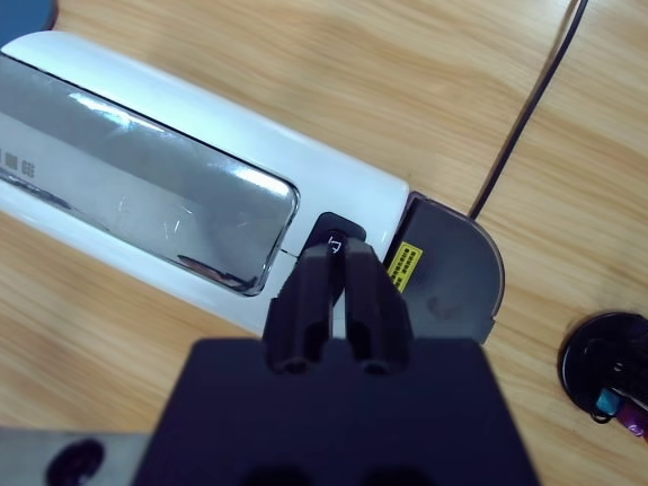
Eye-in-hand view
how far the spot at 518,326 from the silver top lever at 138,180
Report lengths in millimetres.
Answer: 355 mm
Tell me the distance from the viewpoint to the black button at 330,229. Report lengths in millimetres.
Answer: 131 mm
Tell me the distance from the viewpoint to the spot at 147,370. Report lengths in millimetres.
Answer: 375 mm
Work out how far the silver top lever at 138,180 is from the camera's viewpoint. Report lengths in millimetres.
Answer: 136 mm
